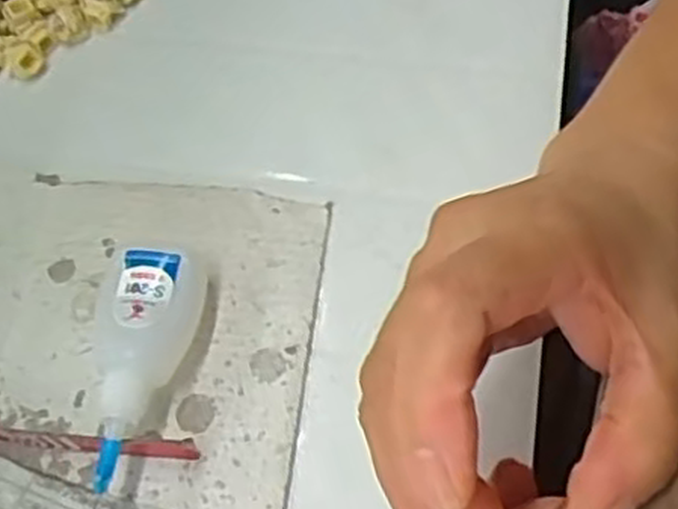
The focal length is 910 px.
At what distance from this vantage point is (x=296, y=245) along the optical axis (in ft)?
1.12

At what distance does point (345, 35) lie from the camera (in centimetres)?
39.5

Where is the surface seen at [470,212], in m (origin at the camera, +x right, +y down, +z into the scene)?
(0.032, -0.010, 0.226)

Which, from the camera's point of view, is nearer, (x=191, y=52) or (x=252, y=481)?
(x=252, y=481)

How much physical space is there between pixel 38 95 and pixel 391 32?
15.4cm

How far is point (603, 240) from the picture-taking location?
0.22 metres

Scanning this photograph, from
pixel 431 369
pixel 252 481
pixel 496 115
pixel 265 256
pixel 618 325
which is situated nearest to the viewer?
pixel 431 369

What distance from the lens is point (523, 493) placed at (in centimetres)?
23.8

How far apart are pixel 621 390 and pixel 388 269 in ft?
0.41

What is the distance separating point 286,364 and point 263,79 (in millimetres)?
132

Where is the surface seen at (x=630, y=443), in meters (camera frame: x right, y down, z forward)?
(0.067, 0.044, 0.215)

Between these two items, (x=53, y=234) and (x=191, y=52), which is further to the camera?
(x=191, y=52)

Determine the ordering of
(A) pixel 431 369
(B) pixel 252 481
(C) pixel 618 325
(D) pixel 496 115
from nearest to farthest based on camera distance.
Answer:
(A) pixel 431 369 → (C) pixel 618 325 → (B) pixel 252 481 → (D) pixel 496 115

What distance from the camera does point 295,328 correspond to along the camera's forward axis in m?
0.33

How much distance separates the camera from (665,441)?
8.47 inches

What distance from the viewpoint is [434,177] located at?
1.180 feet

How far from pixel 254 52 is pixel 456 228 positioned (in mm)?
200

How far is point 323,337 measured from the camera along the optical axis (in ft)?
1.06

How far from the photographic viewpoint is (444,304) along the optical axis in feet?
0.61

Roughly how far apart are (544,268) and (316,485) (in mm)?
133

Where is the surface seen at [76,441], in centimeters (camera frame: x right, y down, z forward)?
(-9.0, 6.4, 31.0)

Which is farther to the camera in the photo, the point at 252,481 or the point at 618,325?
the point at 252,481

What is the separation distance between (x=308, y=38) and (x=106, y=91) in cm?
9.0
